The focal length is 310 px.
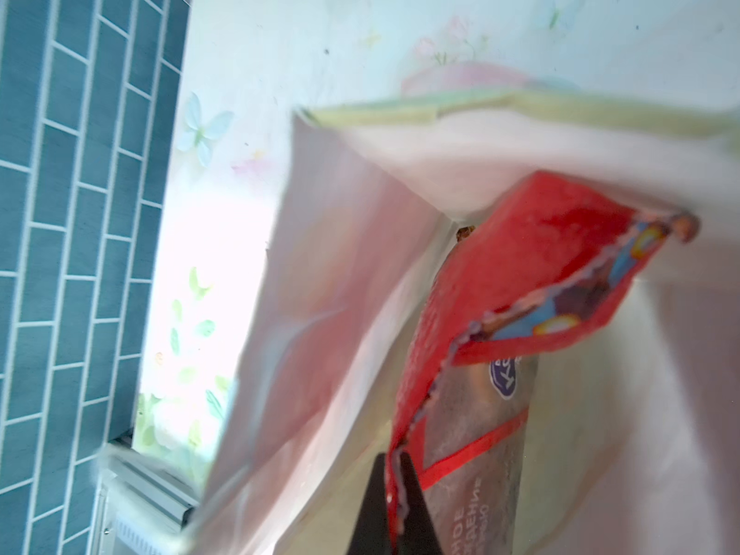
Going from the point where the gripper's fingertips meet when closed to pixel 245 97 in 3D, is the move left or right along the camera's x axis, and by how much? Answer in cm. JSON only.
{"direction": "left", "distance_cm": 18.4}

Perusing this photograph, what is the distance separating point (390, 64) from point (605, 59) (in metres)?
0.218

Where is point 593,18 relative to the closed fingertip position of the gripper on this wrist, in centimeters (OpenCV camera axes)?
(20.3, -27.9, 19.3)

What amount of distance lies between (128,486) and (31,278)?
0.325 metres

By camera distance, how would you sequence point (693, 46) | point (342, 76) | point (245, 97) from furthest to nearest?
point (245, 97) > point (342, 76) > point (693, 46)

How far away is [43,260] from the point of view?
1.452 ft

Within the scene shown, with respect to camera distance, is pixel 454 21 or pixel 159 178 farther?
pixel 159 178

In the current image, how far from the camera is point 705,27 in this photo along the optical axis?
251 millimetres

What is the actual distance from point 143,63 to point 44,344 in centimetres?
41.3

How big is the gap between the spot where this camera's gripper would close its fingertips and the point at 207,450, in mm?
470

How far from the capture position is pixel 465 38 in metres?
0.337

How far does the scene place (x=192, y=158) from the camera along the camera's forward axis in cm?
50.7

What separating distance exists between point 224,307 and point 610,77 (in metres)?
0.510

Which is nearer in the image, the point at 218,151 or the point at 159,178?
the point at 218,151

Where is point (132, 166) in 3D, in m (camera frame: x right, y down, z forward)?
(-0.375, -0.162, 0.519)

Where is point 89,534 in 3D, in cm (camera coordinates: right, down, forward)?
(-48.4, 41.5, 55.0)

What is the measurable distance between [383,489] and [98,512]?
73.4cm

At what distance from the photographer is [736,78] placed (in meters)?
0.240

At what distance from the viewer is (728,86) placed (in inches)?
9.51

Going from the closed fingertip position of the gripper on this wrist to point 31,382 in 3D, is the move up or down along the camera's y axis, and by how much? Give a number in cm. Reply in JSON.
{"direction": "down", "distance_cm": 8.2}

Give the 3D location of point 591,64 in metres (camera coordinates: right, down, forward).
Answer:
(0.207, -0.184, 0.284)

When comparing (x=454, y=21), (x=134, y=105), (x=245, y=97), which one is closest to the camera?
(x=454, y=21)

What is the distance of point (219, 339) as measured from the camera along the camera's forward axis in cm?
45.8

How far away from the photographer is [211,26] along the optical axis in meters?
0.505

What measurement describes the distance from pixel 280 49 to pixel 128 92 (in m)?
0.251

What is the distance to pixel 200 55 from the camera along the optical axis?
1.679 ft
